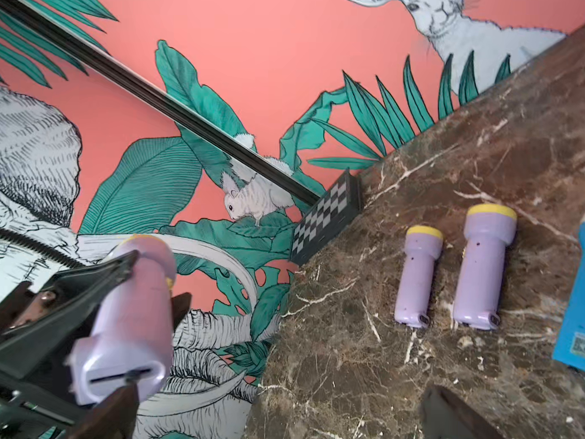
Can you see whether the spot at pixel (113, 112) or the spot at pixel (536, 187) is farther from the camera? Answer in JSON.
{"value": "spot at pixel (113, 112)"}
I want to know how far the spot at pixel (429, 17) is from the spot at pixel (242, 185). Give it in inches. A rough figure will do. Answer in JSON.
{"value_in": 22}
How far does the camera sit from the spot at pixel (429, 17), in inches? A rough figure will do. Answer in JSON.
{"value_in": 18}
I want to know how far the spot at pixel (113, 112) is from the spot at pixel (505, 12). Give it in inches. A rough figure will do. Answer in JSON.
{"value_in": 32}
